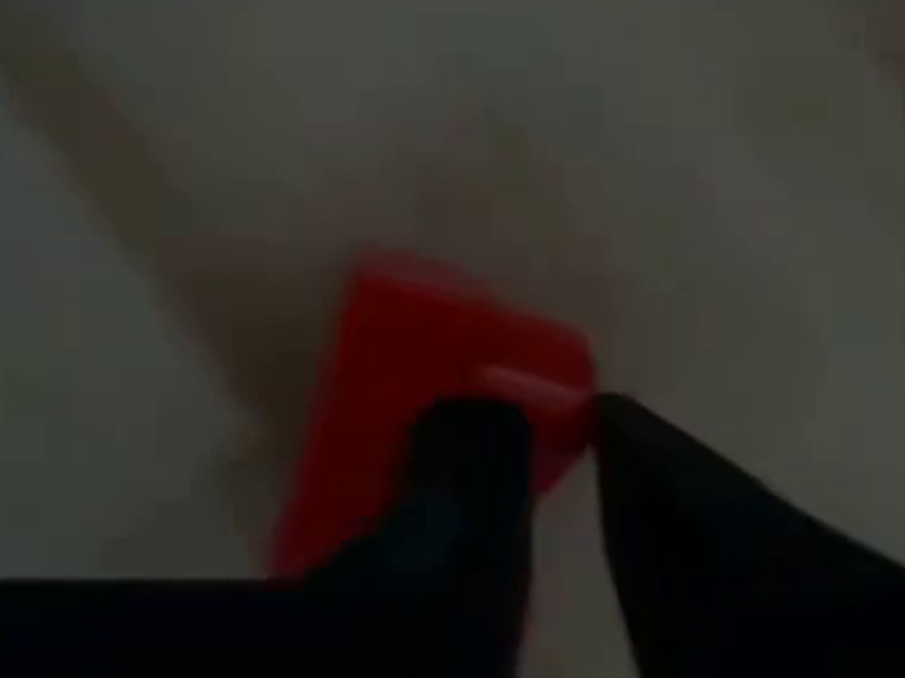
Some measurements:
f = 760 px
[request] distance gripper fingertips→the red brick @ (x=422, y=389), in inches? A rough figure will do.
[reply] 1 inch.
